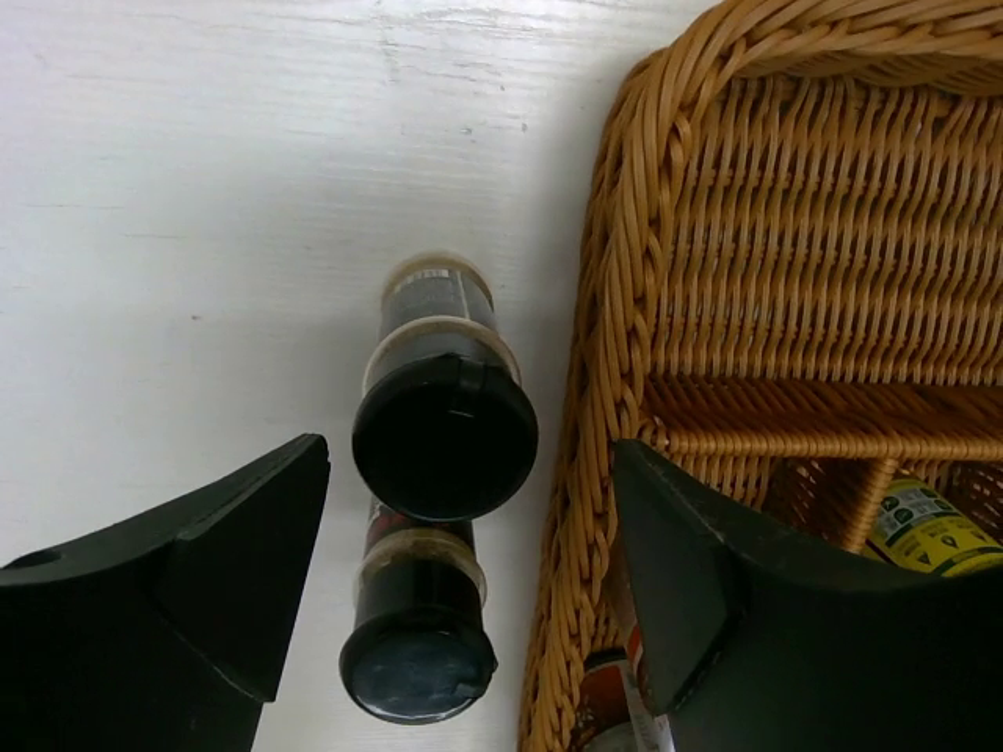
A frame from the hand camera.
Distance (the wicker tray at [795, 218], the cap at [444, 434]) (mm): 164
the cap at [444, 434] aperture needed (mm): 39
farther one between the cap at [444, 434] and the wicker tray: wicker tray
